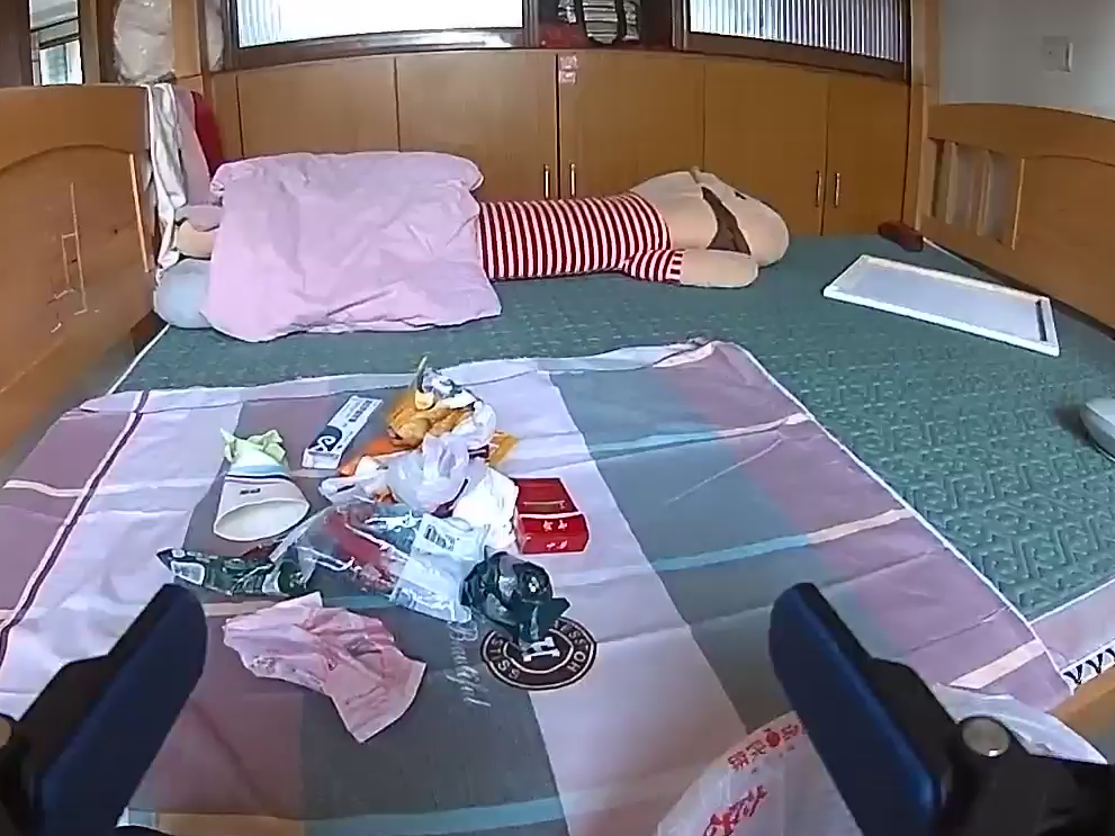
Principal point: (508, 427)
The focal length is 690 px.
<question>Camera-frame coordinates of the striped plush toy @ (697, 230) (x right, y down, z forward), in meters?</question>
<answer>[0.421, -0.334, 1.303]</answer>
